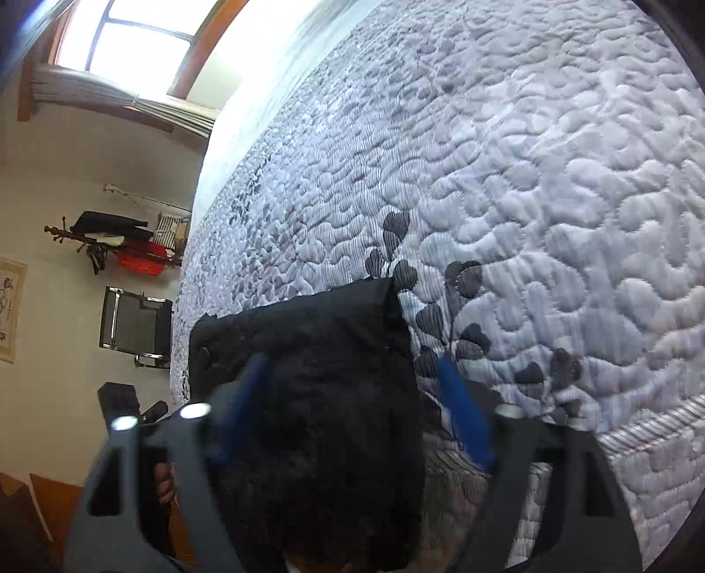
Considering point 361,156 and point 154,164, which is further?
point 154,164

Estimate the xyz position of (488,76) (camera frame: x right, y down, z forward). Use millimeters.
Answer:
(104, -165, 141)

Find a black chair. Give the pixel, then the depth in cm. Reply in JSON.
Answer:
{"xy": [137, 326], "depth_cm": 151.8}

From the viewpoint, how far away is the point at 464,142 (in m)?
0.15

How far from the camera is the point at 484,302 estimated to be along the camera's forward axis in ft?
0.43

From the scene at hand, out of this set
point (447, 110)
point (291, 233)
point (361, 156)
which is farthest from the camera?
point (291, 233)

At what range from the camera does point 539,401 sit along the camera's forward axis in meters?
0.10

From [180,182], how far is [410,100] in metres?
2.90

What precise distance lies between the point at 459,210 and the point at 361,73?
0.923 ft

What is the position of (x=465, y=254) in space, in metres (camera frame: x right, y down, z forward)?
(0.063, -0.019, 0.143)

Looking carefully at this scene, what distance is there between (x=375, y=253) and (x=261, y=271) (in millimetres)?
205

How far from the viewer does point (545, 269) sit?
4.31 inches

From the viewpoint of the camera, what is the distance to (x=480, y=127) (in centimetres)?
14.5

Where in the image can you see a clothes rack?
(123, 242)

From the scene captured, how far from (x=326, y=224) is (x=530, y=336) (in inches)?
7.79

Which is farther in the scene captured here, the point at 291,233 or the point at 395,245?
the point at 291,233

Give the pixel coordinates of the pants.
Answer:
(317, 396)

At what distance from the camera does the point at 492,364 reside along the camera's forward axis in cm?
12.5

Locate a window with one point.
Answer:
(128, 44)

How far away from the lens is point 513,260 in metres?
0.12

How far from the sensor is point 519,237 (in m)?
0.12
